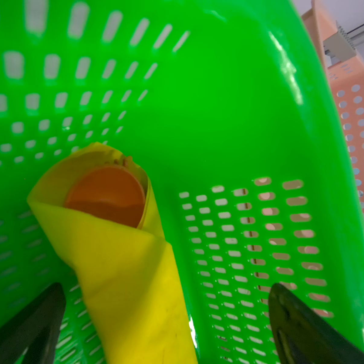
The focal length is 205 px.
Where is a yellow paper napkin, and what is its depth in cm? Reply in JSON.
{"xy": [131, 284], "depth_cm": 8.8}
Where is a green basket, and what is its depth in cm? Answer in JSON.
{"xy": [229, 110], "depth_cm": 8.8}
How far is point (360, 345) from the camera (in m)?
0.09
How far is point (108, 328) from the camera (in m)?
0.08
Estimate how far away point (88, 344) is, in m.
0.10
